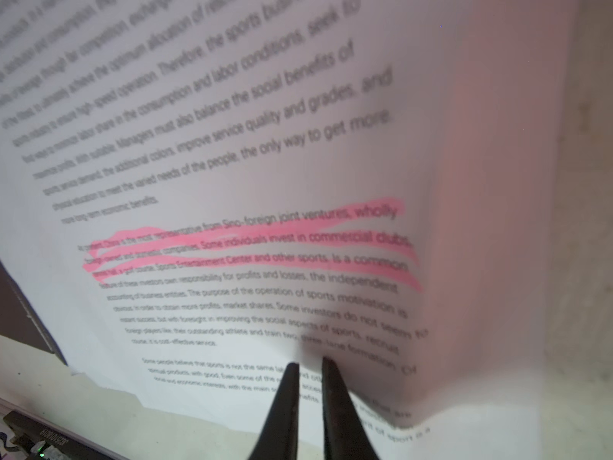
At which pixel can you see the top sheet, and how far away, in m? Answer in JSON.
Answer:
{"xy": [491, 239], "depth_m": 0.066}

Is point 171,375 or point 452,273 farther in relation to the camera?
point 171,375

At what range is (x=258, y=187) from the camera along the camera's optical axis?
0.076 meters

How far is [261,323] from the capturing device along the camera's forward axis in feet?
0.342

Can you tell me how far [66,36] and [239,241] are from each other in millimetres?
74

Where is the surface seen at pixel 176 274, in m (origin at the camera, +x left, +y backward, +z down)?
(0.052, -0.104, 0.017)

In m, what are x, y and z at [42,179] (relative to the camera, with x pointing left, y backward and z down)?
(0.107, -0.105, -0.019)

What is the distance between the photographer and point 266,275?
0.092m

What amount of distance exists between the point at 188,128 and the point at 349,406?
0.279ft

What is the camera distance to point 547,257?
6.4cm

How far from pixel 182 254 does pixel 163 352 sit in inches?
2.65

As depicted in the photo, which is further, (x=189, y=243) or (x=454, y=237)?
(x=189, y=243)

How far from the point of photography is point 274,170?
72 mm

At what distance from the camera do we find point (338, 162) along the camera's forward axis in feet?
0.218

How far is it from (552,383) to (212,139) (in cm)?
12.2

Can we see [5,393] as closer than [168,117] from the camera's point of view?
No

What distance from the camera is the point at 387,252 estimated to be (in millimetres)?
75

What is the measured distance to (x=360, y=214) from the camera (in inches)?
2.84
